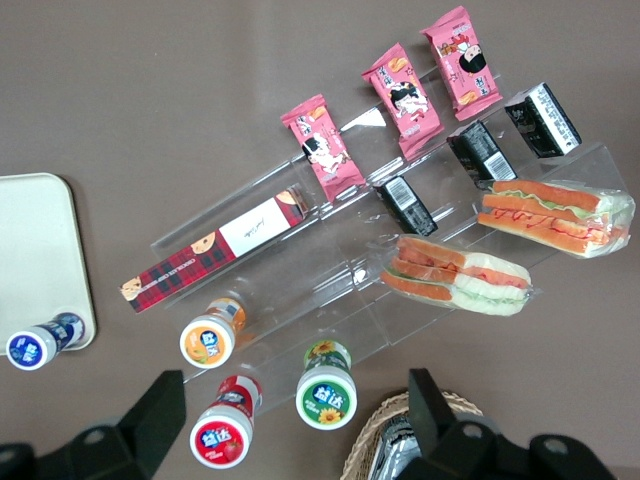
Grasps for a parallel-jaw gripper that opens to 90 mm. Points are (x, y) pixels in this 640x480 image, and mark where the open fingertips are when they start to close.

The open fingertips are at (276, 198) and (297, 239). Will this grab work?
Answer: No

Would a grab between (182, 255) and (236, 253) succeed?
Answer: No

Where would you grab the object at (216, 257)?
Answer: [[205, 227], [231, 270]]

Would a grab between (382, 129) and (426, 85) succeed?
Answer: Yes

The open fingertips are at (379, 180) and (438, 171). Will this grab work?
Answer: No

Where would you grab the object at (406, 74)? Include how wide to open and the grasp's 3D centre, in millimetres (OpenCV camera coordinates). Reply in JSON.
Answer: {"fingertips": [[373, 111], [425, 88]], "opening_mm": 72, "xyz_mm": [95, -179, 488]}

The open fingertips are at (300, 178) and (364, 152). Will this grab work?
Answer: No

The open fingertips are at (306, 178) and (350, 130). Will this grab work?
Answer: Yes

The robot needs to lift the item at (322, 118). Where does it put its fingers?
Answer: [[301, 164], [348, 136]]

